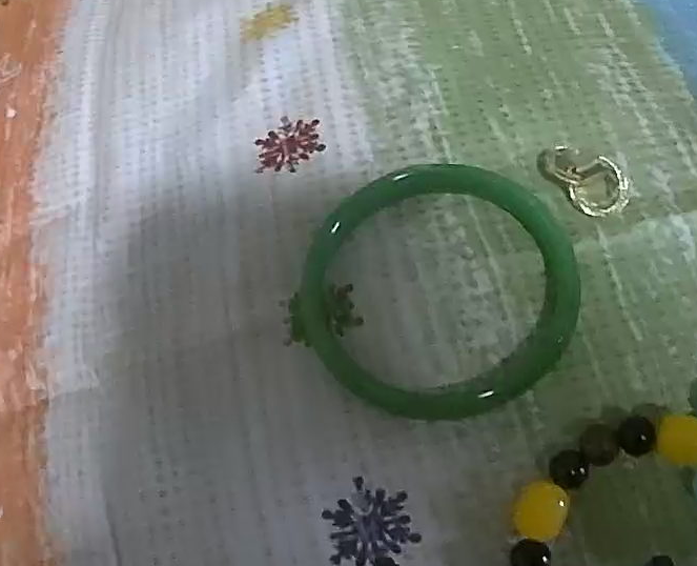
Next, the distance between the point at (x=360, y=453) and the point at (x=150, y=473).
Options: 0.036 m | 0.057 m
0.057 m
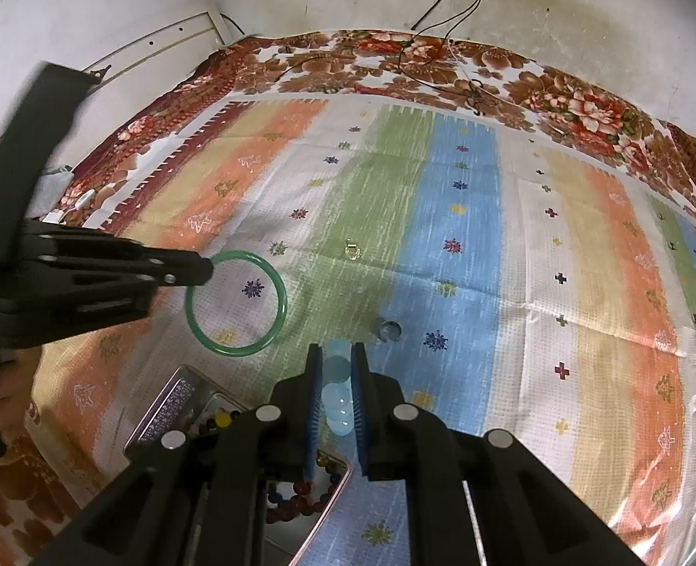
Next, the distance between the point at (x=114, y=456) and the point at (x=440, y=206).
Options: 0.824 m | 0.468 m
0.468 m
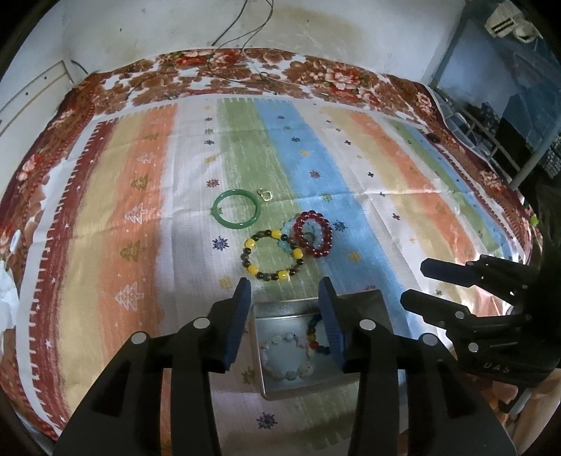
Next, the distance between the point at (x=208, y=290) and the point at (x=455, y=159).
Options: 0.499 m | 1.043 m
1.043 m
